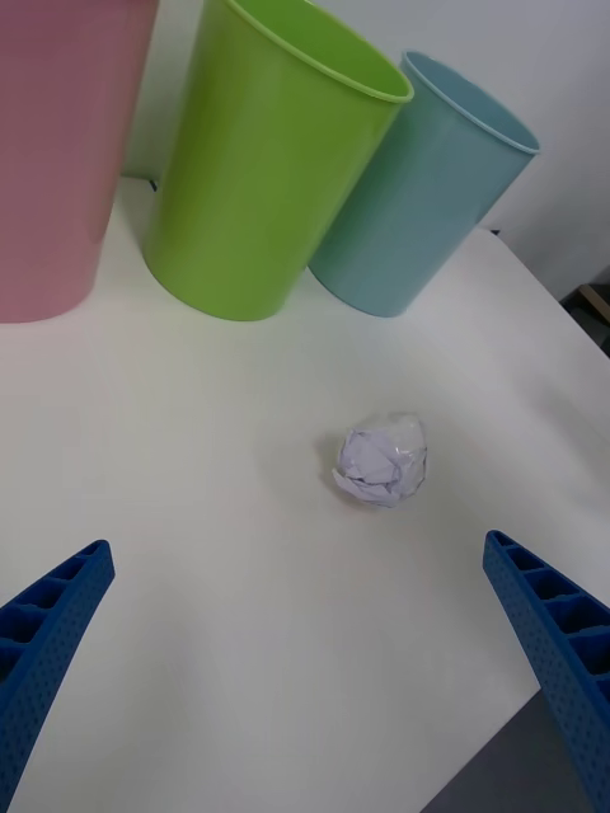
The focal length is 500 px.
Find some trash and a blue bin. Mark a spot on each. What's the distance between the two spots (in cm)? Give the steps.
Trash: at (379, 460), depth ≈ 36.8 cm
Blue bin: at (412, 192), depth ≈ 47.9 cm
Offset across the image ≈ 25.2 cm
Depth offset = 47.9 - 36.8 = 11.1 cm
Straight-line distance = √(offset across the image² + depth offset²) = √(25.2² + 11.1²) = 27.5 cm
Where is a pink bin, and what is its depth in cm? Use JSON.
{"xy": [57, 154], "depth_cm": 28.5}
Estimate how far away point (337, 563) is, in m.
0.363
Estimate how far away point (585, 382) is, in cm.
74.4
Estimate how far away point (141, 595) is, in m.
0.291
